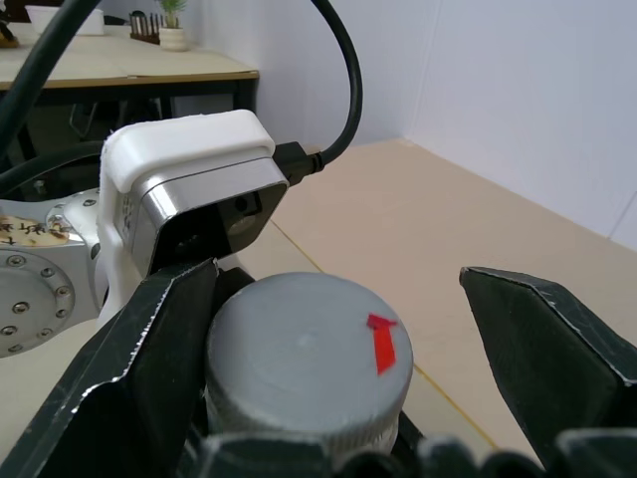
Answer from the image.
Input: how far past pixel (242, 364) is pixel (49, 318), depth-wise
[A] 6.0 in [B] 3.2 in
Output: B
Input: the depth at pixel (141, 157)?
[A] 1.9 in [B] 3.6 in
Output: B
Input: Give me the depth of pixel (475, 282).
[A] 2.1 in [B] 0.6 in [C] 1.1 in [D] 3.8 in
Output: D
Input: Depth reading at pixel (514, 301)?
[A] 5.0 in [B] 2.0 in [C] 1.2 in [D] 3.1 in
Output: D
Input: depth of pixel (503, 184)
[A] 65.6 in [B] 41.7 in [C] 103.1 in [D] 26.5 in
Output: D
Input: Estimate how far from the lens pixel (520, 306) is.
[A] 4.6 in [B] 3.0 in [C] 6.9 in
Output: B
